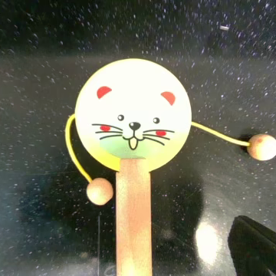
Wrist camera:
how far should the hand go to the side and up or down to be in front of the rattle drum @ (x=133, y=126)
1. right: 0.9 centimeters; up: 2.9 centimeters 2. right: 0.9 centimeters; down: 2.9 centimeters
1
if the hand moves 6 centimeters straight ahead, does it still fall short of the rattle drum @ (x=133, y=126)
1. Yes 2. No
2
